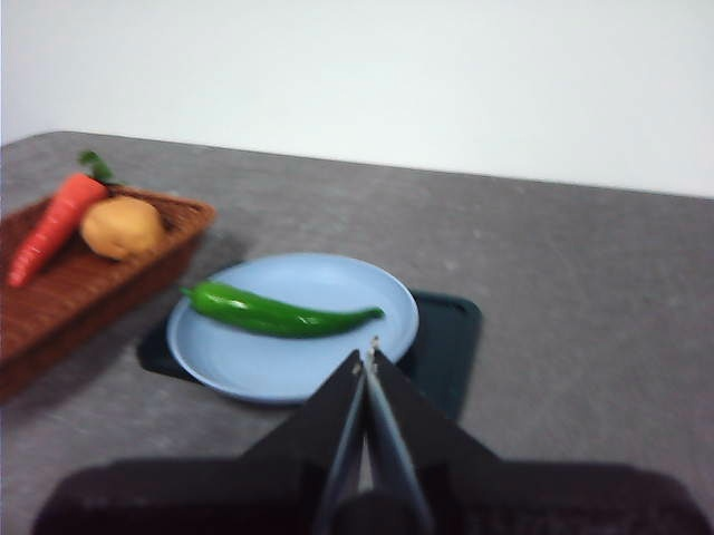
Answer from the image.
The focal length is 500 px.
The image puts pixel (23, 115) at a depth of 38.3 inches.
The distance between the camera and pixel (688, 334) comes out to 17.2 inches.
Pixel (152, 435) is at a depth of 13.8 inches.
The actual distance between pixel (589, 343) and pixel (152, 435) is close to 13.8 inches.
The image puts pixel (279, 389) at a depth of 14.8 inches.
